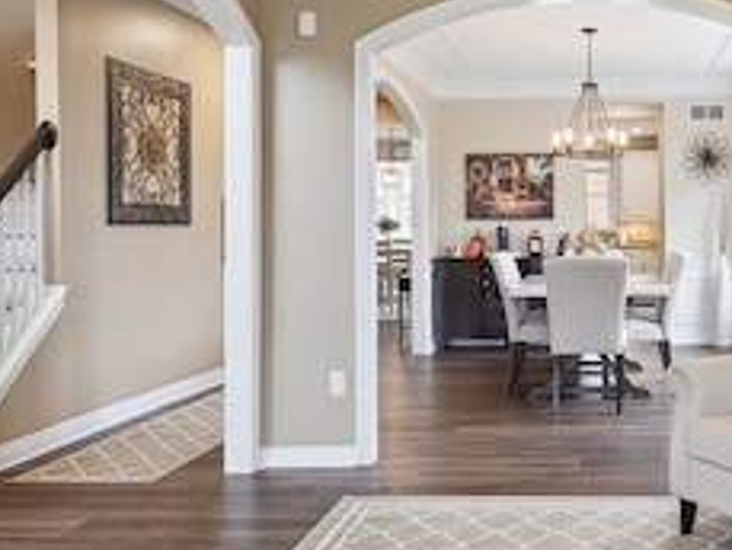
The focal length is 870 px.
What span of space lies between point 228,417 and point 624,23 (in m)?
3.94

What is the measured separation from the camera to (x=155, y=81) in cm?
624

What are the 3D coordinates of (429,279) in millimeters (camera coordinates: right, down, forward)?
(668, 30, 8412)

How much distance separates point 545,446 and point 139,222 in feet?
9.81

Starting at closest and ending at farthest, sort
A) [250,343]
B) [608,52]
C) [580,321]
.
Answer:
[250,343] < [580,321] < [608,52]

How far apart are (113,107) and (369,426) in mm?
2628

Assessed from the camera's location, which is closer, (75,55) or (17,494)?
(17,494)

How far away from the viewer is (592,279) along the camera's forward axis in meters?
5.30

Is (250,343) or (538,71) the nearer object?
(250,343)

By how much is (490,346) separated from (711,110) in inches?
126

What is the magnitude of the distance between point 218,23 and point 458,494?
2.47m

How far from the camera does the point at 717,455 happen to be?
3.01 metres

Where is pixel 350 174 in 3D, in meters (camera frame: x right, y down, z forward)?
(-0.04, -0.53, 4.60)

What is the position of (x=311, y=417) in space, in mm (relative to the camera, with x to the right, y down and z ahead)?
(-210, 699, 4701)

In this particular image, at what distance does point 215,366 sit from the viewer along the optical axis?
7044mm

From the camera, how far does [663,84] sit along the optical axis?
318 inches

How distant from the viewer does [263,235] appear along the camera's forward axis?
15.4 ft

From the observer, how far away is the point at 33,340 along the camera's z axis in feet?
17.2

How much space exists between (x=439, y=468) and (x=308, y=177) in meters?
1.61

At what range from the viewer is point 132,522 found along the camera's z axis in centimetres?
407

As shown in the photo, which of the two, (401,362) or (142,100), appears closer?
(142,100)

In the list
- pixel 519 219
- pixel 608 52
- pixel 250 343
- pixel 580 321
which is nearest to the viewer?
pixel 250 343

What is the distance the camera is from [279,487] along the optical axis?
4384mm
